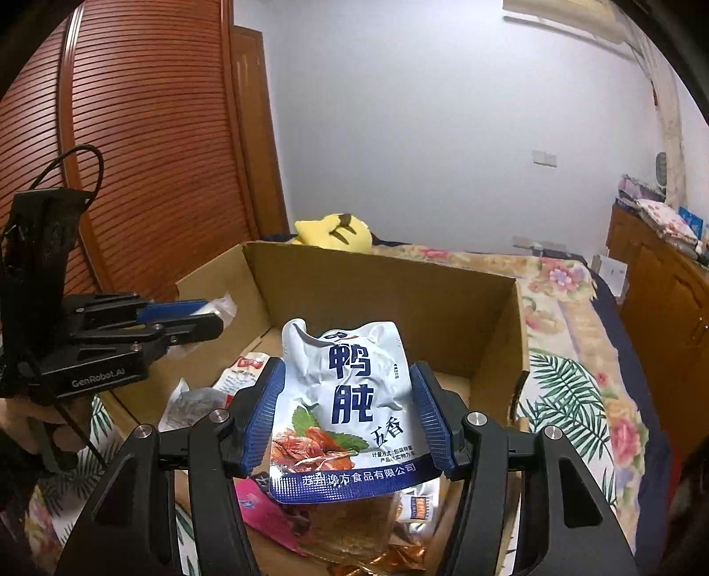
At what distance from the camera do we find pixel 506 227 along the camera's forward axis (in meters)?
1.621

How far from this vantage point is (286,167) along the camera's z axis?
1.992m

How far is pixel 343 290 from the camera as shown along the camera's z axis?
0.293 metres

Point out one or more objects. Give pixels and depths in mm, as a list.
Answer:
- box (390, 293): 266 mm
- pink packet (262, 510): 143 mm

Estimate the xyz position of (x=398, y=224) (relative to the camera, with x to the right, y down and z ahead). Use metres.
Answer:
(0.374, -0.512, 1.942)

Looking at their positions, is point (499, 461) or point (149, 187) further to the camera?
point (149, 187)

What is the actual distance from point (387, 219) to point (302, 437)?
6.484 ft

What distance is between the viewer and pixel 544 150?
1215 mm

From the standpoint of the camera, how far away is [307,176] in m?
1.977

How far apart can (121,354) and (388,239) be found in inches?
79.75

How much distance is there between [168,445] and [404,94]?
1.923 m

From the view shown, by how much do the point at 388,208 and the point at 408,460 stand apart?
1.953m

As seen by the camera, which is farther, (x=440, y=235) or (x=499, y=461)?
(x=440, y=235)

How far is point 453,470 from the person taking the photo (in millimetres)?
62

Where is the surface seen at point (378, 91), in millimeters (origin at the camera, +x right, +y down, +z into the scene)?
(206, -1334, 1424)

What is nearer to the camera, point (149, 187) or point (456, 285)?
point (456, 285)

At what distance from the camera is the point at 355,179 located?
1.860 meters

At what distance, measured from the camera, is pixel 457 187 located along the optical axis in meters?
1.618
